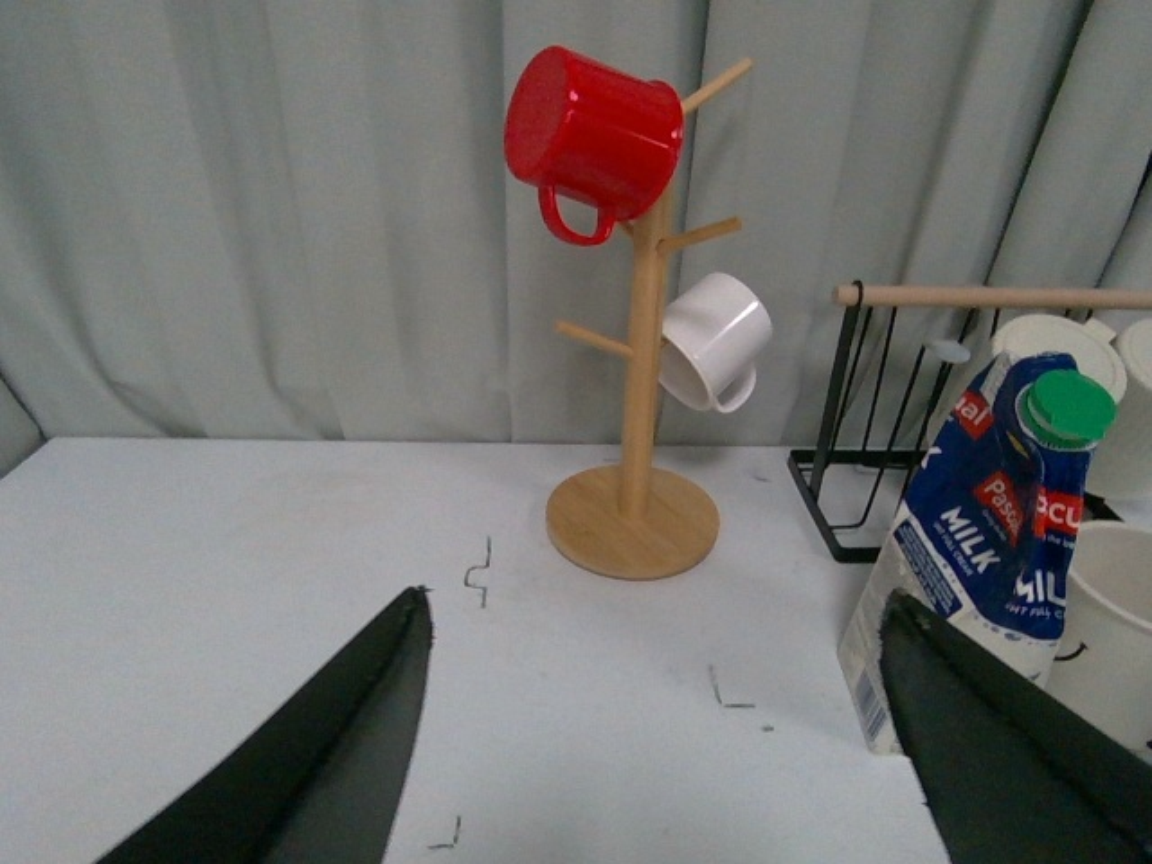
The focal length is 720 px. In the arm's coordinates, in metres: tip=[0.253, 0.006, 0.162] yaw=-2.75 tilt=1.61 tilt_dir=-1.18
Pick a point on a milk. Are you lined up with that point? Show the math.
Milk: pixel (980, 542)
Spot straight below the gripper: below the picture
Error right in the picture ≈ 0.184 m
Error up in the picture ≈ 0.190 m
Picture right, in the arm's axes = (cos(yaw), sin(yaw)) = (cos(-2.75), sin(-2.75)) = (-0.924, -0.382)
Picture up, in the arm's axes = (-sin(yaw), cos(yaw)) = (0.382, -0.924)
Move = error right * picture right + error up * picture up = 0.184 * (-0.924, -0.382) + 0.190 * (0.382, -0.924) = (-0.097, -0.246) m
New position = tip + move = (0.253, 0.006) + (-0.097, -0.246) = (0.156, -0.240) m
Length of the move = sqrt((-0.097)^2 + (-0.246)^2) = 0.264 m
Lined up (within 0.02 m)? 0.264 >= 0.02, so no
